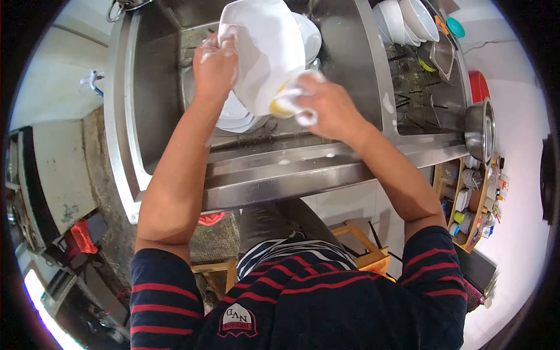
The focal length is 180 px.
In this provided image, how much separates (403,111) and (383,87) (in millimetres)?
338

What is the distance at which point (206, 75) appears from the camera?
188mm

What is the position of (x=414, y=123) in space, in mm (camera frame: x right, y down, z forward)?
(538, -226, 552)

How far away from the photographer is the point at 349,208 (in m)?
1.485

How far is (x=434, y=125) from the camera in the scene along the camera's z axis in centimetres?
54.4

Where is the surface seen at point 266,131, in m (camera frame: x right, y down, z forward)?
(-0.047, -0.150, 0.554)

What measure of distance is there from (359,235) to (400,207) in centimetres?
105.7

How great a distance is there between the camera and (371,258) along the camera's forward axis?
100.1 centimetres

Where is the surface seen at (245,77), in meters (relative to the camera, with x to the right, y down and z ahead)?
(-0.057, -0.164, 0.253)

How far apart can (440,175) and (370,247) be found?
138.0 cm

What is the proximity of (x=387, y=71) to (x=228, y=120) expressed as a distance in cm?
42.5

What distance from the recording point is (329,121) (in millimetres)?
254

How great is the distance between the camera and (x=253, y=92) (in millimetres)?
276

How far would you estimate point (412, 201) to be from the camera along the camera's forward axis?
0.832 ft

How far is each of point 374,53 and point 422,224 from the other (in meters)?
0.371

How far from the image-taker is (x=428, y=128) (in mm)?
555

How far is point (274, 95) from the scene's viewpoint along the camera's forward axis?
299 millimetres
